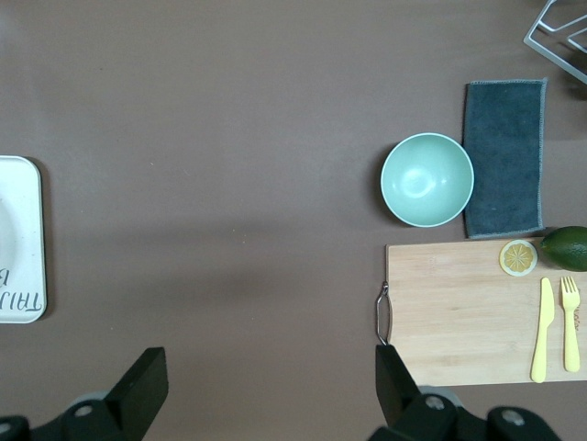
Question: Where along the depth axis is point (x=298, y=59), counting from the camera?
1: 32.0 centimetres
2: 53.5 centimetres
Answer: 2

Question: From the camera, how far is point (x=167, y=141)?
1: 15.2 centimetres
2: 54.7 centimetres
3: 8.1 centimetres
4: 28.9 centimetres
Answer: 2

Question: Is the separation between point (x=46, y=53) and the camera under 75 centimetres?
1: Yes
2: No
Answer: 1

Question: How far from the camera would you say point (x=525, y=107) is?
1: 97.6 centimetres
2: 53.9 centimetres
Answer: 2

Question: Can you tell how far point (x=301, y=96) is from the camera?
1: 5.6 centimetres
2: 25.4 centimetres
3: 54.1 centimetres
4: 11.9 centimetres
Answer: 3

Question: What's the 3D distance point (x=298, y=59) to point (x=436, y=244)?
1: 35.5 centimetres
2: 64.6 centimetres
Answer: 1

Question: Camera distance of point (x=436, y=244)?
1: 55.3 centimetres
2: 27.8 centimetres
3: 14.0 centimetres
4: 7.0 centimetres
Answer: 1

Question: Less than 100 centimetres from the camera: is that where point (x=101, y=26) is?
1: Yes
2: No
Answer: 1

